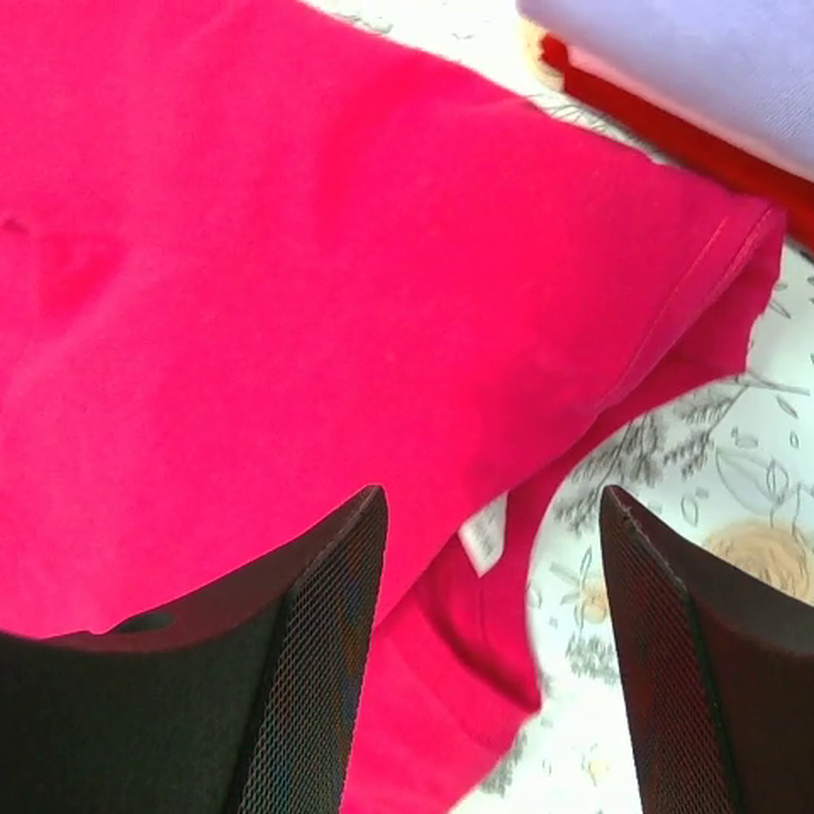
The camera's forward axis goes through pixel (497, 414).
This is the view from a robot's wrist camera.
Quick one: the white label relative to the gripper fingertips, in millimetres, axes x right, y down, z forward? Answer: (-3, 18, 58)
